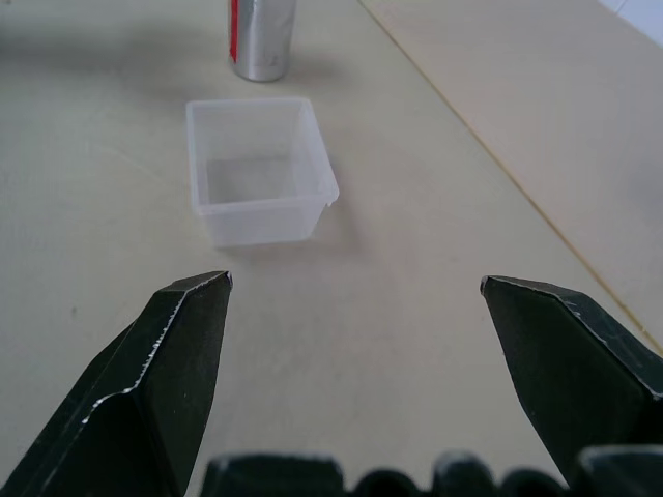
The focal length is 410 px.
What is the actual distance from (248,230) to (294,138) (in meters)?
0.094

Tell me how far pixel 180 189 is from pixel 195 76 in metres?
0.133

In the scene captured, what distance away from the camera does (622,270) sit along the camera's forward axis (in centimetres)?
30.6

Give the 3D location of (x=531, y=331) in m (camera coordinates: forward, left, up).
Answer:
(0.082, -0.042, -0.017)

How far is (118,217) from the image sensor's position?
0.838ft

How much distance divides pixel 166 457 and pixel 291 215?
0.185 meters

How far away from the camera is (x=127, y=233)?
251 millimetres

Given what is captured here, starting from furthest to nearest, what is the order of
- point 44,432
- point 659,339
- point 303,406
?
point 659,339, point 303,406, point 44,432

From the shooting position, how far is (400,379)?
0.224 metres

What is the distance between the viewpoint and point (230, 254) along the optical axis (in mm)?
254

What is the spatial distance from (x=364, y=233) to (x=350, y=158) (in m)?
0.072

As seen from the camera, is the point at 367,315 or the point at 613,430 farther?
the point at 367,315

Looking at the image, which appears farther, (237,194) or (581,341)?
(237,194)

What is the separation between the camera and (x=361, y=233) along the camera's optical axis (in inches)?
11.10

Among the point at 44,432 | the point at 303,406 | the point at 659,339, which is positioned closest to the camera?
the point at 44,432

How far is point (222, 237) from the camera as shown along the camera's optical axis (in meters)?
0.246

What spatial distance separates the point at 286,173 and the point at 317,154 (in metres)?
0.049

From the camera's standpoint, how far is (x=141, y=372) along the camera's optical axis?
6.0cm

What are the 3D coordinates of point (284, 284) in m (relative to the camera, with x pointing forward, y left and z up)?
(0.249, 0.025, -0.023)

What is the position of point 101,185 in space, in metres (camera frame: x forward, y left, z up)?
(0.267, 0.148, 0.040)

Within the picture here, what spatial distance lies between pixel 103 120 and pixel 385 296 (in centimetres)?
24.2

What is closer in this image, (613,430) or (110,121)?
(613,430)

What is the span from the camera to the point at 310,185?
0.889 feet
